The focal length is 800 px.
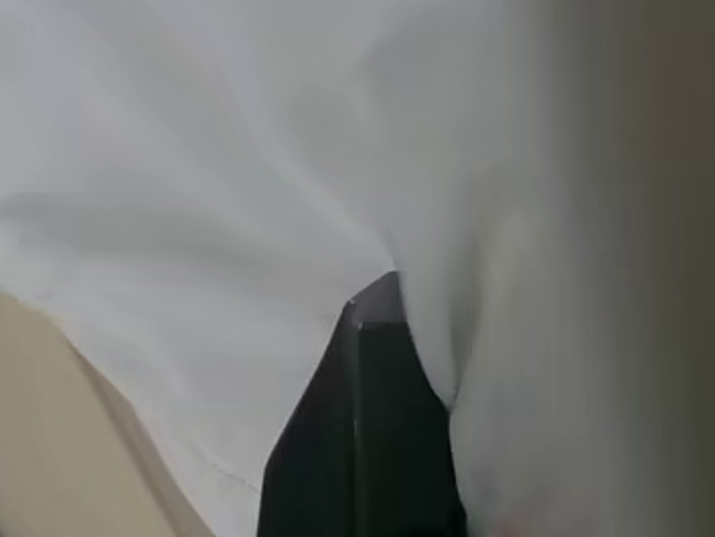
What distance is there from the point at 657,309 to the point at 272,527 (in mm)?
50

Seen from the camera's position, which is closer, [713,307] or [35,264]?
[713,307]

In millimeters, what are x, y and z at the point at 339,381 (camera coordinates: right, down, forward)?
(-2, 11, 79)

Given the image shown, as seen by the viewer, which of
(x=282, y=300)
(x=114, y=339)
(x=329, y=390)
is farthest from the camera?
(x=114, y=339)

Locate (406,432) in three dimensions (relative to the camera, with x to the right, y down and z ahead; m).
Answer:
(0.004, 0.015, 0.076)

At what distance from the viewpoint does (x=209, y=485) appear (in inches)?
6.79

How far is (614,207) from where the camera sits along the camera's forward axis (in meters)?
0.094

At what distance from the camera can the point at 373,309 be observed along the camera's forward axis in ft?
0.294

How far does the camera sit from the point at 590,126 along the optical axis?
3.74 inches

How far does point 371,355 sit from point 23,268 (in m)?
0.138

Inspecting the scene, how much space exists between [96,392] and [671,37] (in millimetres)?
198

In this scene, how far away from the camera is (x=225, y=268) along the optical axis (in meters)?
0.134

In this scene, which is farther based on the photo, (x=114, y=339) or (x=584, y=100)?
(x=114, y=339)

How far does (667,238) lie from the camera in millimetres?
92

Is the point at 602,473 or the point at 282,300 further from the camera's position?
the point at 282,300

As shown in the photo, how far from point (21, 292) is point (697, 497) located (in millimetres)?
163

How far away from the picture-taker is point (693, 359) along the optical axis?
0.297 ft

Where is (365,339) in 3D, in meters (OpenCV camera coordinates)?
(0.001, 0.007, 0.083)

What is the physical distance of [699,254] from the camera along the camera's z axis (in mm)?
92

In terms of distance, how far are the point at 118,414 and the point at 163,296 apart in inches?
3.74

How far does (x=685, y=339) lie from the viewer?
91 millimetres

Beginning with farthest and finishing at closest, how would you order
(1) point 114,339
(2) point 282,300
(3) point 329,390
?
(1) point 114,339 > (2) point 282,300 > (3) point 329,390
